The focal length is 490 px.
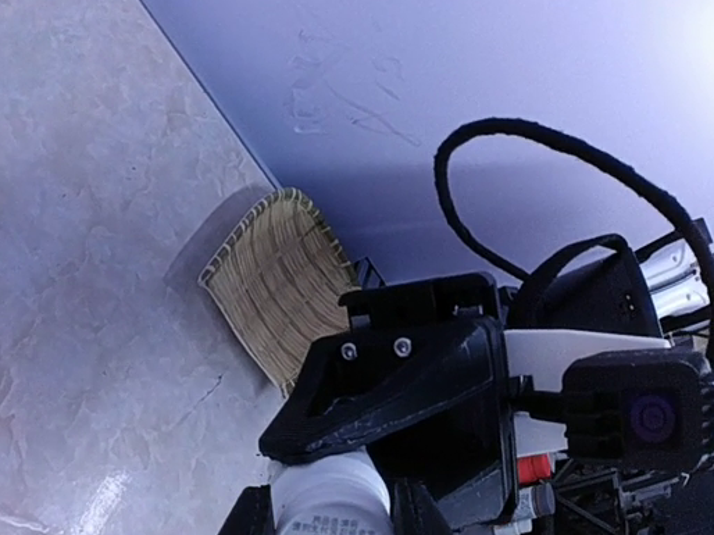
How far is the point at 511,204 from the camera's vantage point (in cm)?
59.2

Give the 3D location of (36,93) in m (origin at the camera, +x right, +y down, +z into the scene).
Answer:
(-0.242, -0.133, 0.302)

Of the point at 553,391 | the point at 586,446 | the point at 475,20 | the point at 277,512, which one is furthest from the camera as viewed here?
the point at 475,20

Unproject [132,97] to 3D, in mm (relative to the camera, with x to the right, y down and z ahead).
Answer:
(-202, -155, 396)

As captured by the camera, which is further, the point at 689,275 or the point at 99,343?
the point at 689,275

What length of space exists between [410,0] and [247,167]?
0.849 ft

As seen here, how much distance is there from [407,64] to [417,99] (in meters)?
0.043

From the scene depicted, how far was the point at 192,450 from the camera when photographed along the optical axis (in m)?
0.321

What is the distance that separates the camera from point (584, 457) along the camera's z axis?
138 mm

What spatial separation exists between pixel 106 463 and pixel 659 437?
0.948 ft

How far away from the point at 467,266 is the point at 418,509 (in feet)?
1.937

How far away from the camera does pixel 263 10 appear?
0.517 m

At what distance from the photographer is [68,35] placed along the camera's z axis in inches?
13.61

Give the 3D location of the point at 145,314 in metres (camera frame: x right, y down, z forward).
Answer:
(-0.153, 0.035, 0.332)

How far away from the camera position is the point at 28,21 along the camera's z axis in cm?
30.8

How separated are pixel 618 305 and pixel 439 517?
0.180 m

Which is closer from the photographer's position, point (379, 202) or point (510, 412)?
point (510, 412)

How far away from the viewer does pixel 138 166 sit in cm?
37.5

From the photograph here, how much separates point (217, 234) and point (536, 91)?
38.1 centimetres

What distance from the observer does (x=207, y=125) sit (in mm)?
479

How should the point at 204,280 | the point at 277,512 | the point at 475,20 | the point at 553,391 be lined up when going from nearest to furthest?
the point at 277,512 → the point at 553,391 → the point at 204,280 → the point at 475,20

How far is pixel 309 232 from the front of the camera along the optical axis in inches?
20.91

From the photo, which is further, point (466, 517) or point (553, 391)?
point (553, 391)
